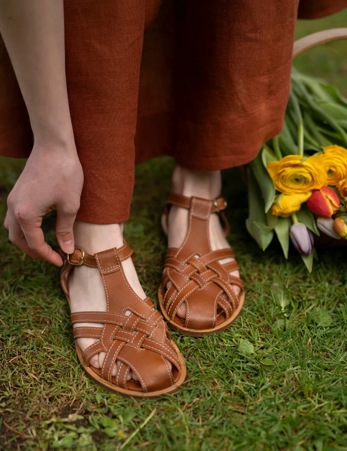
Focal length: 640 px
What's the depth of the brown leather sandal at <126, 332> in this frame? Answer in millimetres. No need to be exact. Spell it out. Six hundred forty-four millimetres.
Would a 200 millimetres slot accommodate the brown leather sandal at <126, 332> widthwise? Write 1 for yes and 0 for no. 1
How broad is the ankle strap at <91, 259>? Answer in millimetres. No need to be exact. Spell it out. Thirteen millimetres.
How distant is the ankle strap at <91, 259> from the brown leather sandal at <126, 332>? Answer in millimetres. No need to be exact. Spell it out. Eighty-eight millimetres.
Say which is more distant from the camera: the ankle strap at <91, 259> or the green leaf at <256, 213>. The green leaf.
